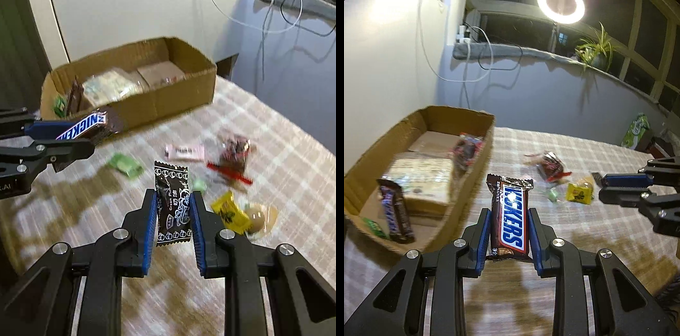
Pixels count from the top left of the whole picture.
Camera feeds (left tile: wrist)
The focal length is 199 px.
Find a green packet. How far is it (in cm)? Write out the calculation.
Location: (126, 165)
Endpoints: (121, 173), (132, 156)
Apparent size = √((132 − 121)² + (173 − 156)²) = 20 px
Real size ≈ 2.5 cm
Depth = focal length × real size / apparent size = 199 × 2.5 / 20 = 24.9 cm
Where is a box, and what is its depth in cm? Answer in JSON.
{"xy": [170, 100], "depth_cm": 27.0}
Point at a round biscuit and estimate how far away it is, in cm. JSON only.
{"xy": [256, 215], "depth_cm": 18.3}
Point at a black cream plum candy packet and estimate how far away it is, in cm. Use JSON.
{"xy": [173, 203], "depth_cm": 11.7}
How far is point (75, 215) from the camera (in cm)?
19.9
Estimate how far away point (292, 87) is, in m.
0.614
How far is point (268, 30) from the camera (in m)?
0.558
